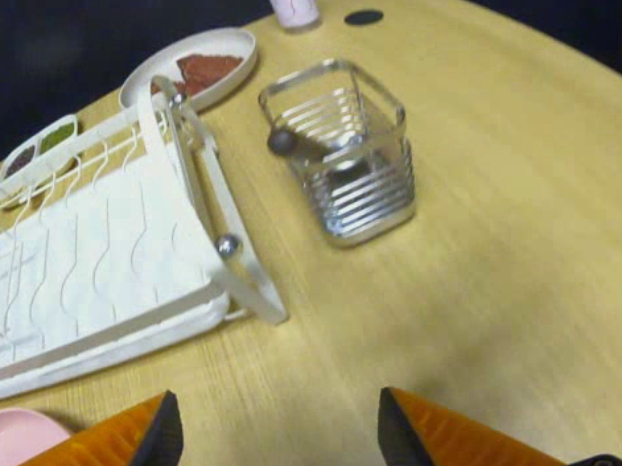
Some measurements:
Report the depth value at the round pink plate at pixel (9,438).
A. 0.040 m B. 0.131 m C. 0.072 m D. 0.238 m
D.
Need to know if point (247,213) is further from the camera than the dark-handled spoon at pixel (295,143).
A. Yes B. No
A.
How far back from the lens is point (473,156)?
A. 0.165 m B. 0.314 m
B.
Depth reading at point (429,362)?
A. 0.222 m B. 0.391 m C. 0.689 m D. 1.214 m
A.
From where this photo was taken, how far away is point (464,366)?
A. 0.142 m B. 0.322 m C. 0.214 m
C.
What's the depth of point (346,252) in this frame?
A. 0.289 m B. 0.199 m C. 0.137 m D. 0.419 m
A.
